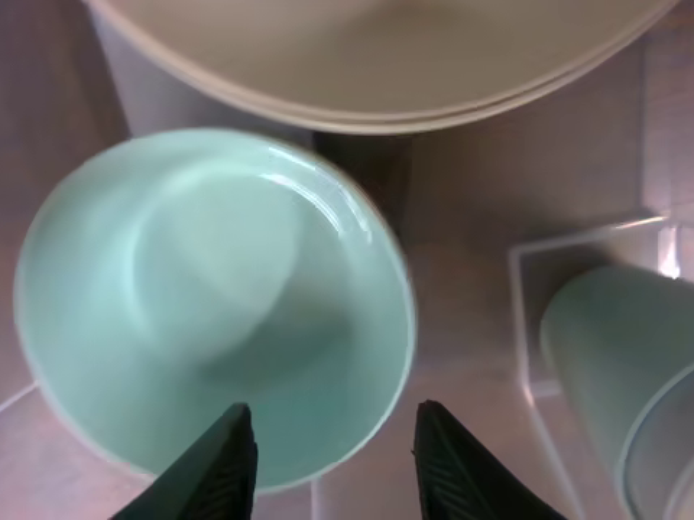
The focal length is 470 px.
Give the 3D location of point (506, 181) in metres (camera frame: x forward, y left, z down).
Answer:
(0.199, -0.067, -0.033)

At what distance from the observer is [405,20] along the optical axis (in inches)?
6.48

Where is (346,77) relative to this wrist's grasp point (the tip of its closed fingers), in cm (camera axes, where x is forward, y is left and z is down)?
(4.8, -0.2, -9.0)

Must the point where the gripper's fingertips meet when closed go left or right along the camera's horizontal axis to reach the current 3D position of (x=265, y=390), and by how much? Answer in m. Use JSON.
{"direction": "left", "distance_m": 0.032}

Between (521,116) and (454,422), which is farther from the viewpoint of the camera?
(521,116)

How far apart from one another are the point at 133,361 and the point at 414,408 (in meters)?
0.131

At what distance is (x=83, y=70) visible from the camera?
0.609ft

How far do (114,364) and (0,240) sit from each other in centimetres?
8.7

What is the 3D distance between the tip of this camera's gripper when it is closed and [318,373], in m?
0.101

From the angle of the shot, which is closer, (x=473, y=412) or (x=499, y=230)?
(x=499, y=230)

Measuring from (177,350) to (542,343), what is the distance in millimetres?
163

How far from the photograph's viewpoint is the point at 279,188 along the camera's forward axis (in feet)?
0.614

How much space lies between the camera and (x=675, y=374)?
130mm

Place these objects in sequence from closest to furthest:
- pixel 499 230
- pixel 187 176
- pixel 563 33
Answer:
pixel 563 33 → pixel 187 176 → pixel 499 230

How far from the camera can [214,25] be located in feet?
0.469

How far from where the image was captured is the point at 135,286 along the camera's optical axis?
19.1 centimetres

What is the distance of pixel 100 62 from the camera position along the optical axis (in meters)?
0.185

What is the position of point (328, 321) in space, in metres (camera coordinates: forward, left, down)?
(0.199, 0.008, 0.026)

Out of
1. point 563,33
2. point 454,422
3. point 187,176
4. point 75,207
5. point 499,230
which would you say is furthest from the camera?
point 499,230

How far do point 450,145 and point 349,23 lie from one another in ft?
0.205

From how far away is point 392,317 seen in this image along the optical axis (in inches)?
6.37

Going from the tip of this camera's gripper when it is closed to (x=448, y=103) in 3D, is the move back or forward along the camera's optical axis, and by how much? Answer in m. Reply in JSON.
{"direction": "forward", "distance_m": 0.034}

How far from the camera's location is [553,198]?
0.660ft

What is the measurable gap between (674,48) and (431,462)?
194 mm

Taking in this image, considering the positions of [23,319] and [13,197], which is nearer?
[23,319]

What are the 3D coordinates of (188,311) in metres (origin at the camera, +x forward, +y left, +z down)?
(0.199, 0.068, 0.022)

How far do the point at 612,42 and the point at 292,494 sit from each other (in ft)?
0.792
